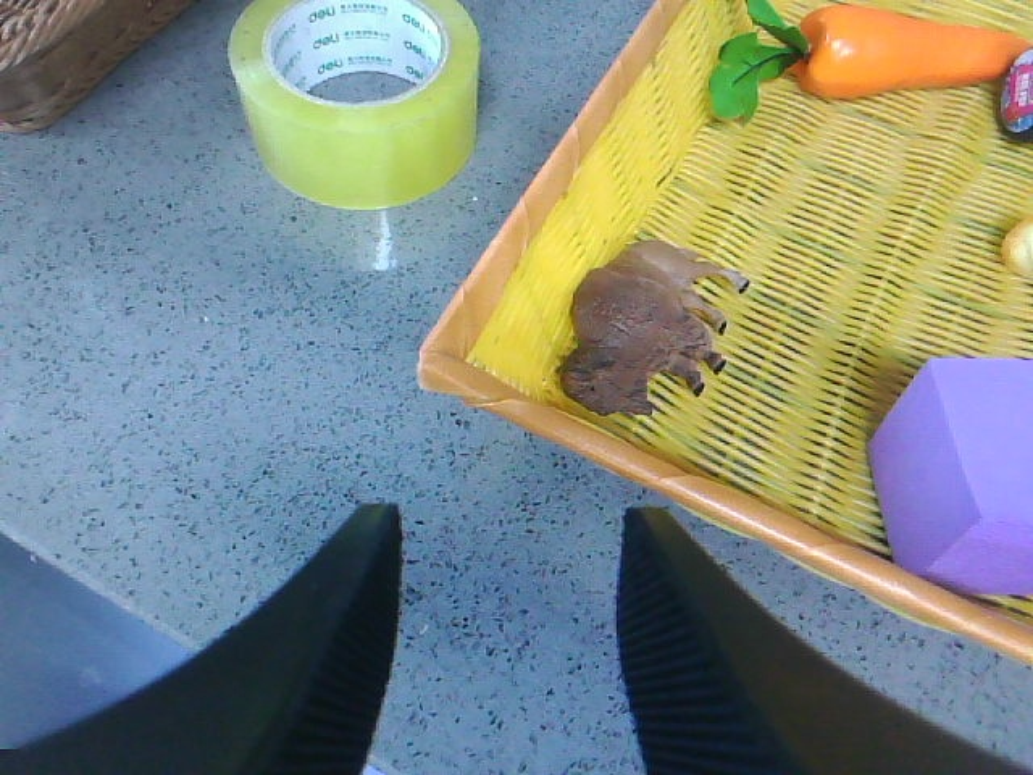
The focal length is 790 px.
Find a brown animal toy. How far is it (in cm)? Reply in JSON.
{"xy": [646, 323], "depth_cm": 29.2}
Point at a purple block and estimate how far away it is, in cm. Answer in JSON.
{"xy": [962, 467], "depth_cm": 24.3}
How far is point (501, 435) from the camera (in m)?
0.315
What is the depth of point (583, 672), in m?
0.273
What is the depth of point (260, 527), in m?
0.293
